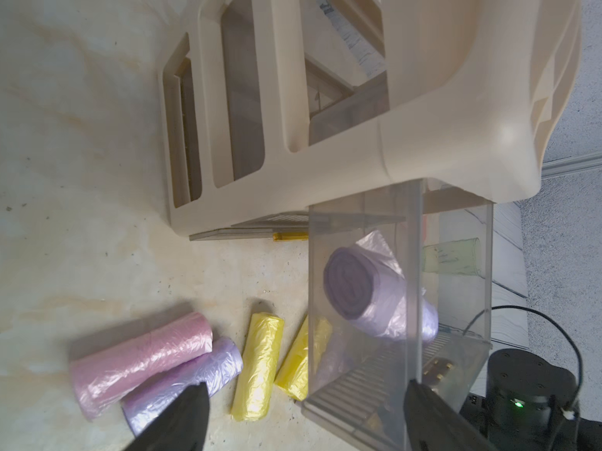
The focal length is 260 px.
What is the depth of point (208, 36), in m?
0.18
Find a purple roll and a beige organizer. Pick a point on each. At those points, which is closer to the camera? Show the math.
Purple roll: pixel (215, 368), depth ~ 23.7 cm
Beige organizer: pixel (289, 130), depth ~ 13.3 cm
Compare the depths: 13.3 < 23.7
Answer: beige organizer
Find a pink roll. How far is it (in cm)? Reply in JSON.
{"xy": [107, 373], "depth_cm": 18.3}
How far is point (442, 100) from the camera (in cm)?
8.1
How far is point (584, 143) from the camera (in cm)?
64.5
